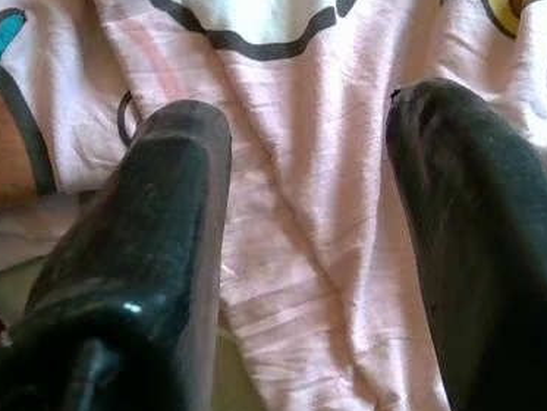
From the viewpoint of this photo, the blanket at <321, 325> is 28.6 cm away.
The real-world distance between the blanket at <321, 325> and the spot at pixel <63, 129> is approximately 16.4 cm.
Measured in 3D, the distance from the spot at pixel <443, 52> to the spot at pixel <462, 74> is 1.7 cm.
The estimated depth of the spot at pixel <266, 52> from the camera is 31.4 cm.
